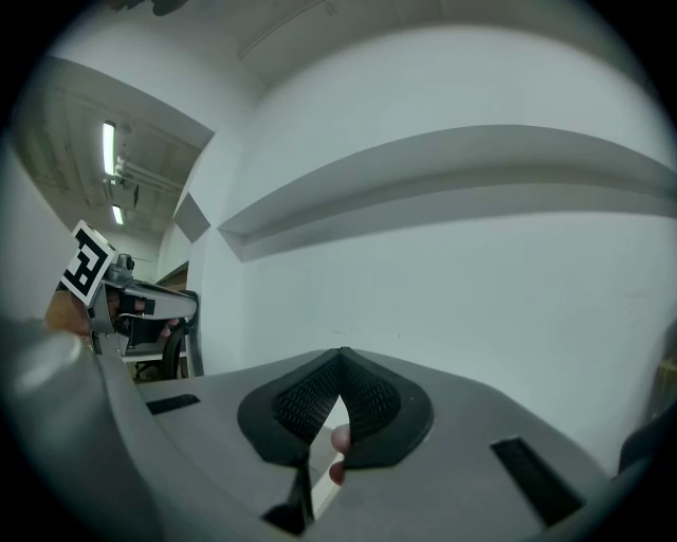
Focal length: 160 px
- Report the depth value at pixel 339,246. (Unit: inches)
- Maybe 19.4 in.
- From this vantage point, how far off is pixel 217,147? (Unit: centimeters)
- Close to 61.2 cm.
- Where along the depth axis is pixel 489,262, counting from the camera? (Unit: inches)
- Around 11.8 in.
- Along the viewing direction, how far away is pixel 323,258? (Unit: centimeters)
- Somewhere near 51.5 cm.
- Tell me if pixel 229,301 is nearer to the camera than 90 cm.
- yes
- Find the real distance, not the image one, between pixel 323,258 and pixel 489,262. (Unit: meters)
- approx 0.463 m
